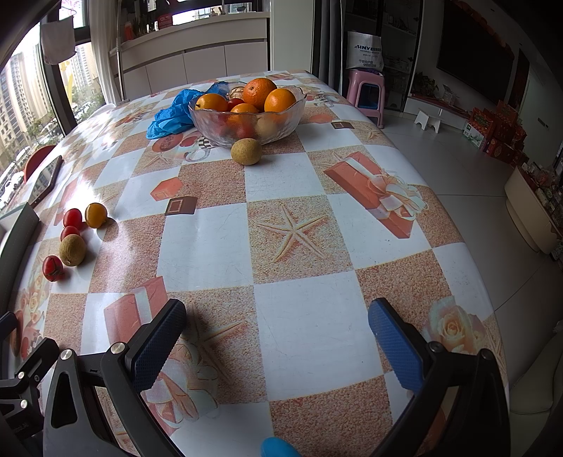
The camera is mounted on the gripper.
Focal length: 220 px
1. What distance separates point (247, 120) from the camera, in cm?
About 16.6 centimetres from the camera.
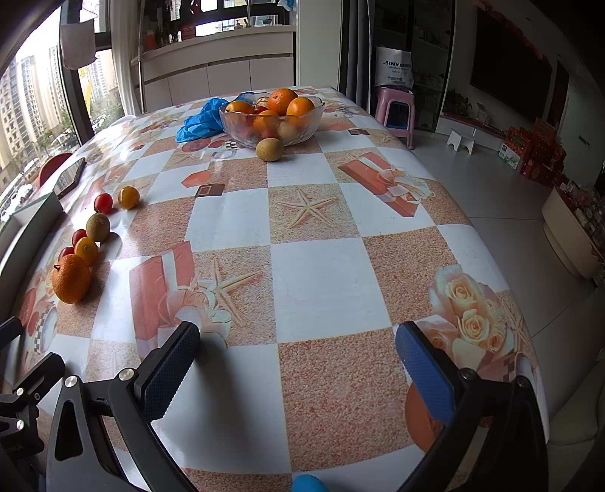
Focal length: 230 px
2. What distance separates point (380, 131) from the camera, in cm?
About 27.7 centimetres from the camera.
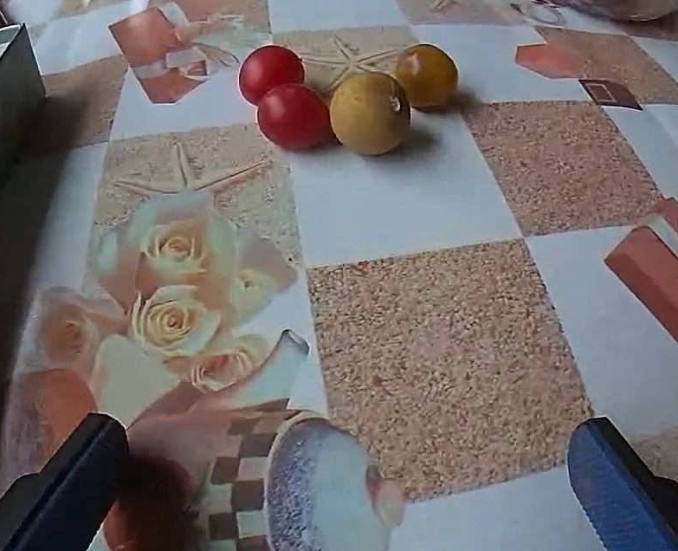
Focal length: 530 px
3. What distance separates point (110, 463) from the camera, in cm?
About 10.1 centimetres from the camera.
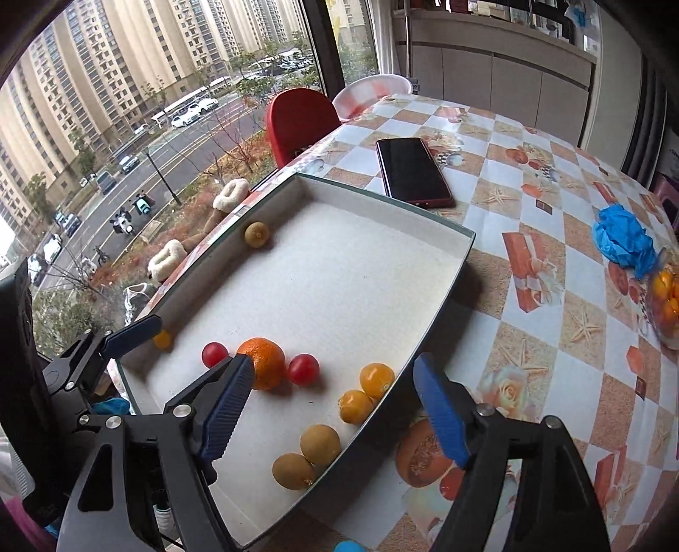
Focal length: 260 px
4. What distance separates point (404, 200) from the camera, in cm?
About 26.4 centimetres from the camera.
